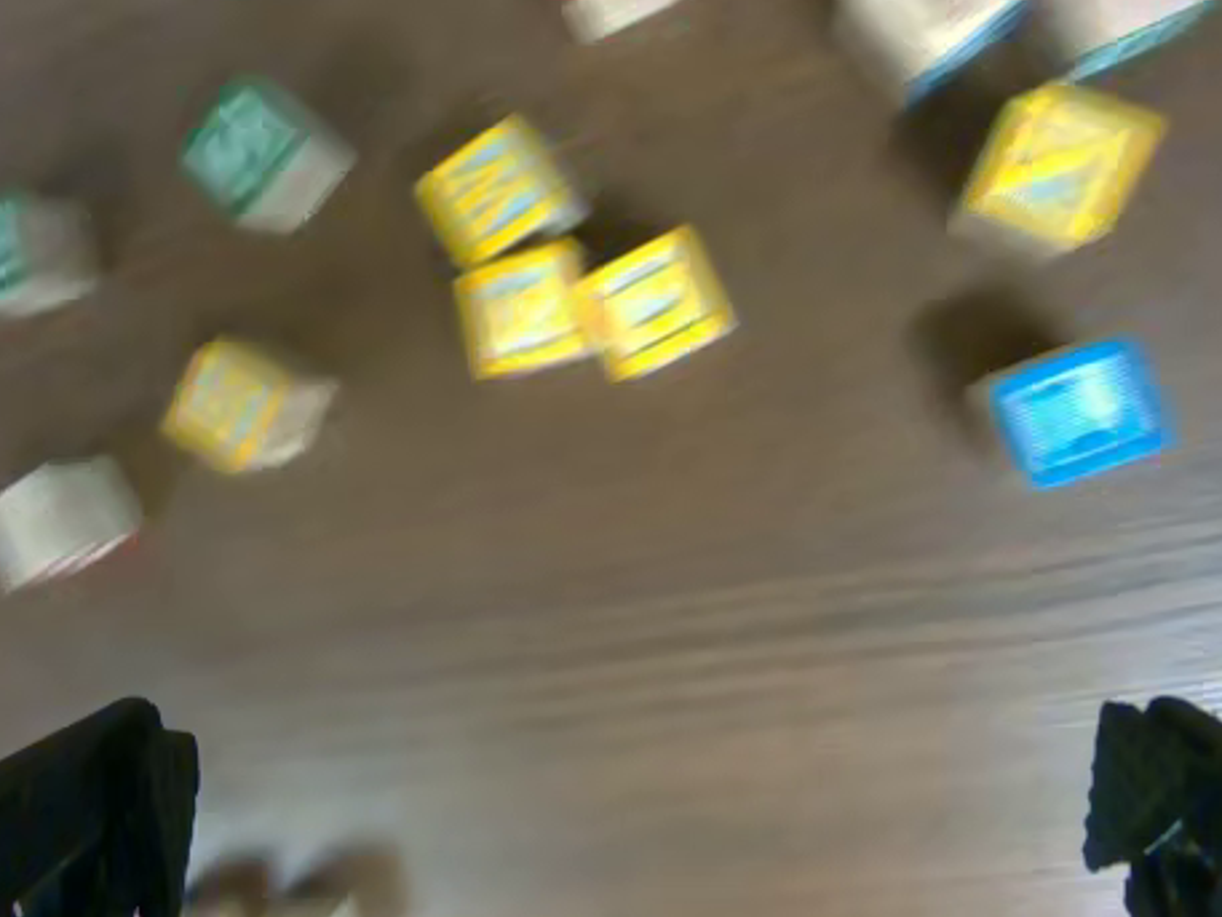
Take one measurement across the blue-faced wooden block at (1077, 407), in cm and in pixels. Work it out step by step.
True size ≈ 3.3 cm
Opposite edges: (1057, 351), (1100, 472)
Size in pixels = sqrt((1100 - 1057)^2 + (472 - 351)^2) = 128 px
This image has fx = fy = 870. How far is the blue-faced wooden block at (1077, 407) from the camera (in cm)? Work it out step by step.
Depth = focal length * true size / size in pixels = 870 * 3.3 / 128 = 22.4 cm
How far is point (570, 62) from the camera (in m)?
0.271
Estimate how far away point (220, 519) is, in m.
0.310
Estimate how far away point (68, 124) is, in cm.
31.3
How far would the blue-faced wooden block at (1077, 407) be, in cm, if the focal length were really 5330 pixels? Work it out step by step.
Depth = focal length * true size / size in pixels = 5330 * 3.3 / 128 = 137.4 cm
